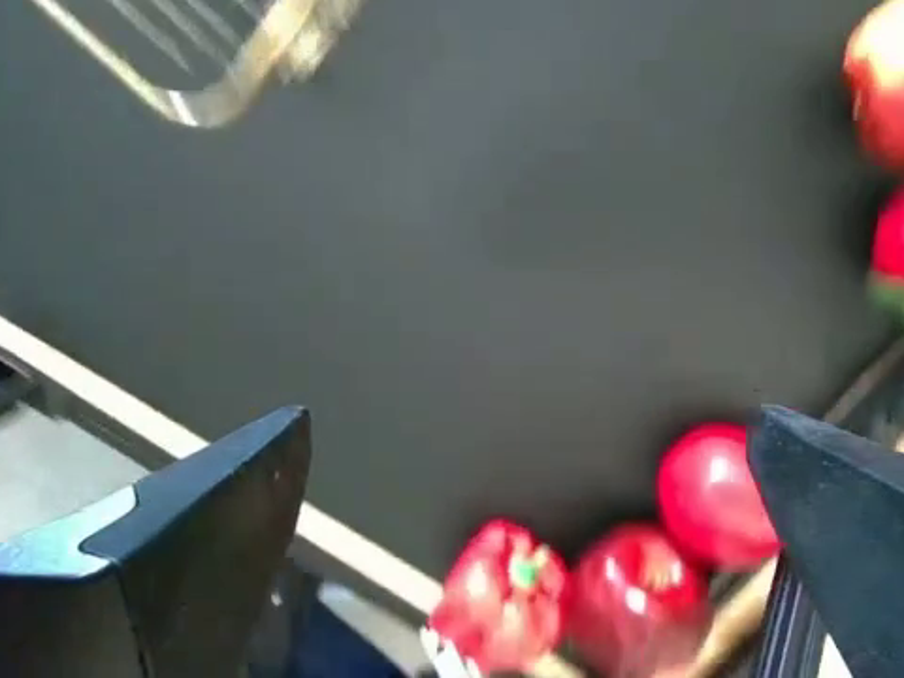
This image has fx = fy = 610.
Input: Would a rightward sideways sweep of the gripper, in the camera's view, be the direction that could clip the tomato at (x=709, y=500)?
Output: yes
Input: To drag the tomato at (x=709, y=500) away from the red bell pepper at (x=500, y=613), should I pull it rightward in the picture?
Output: yes
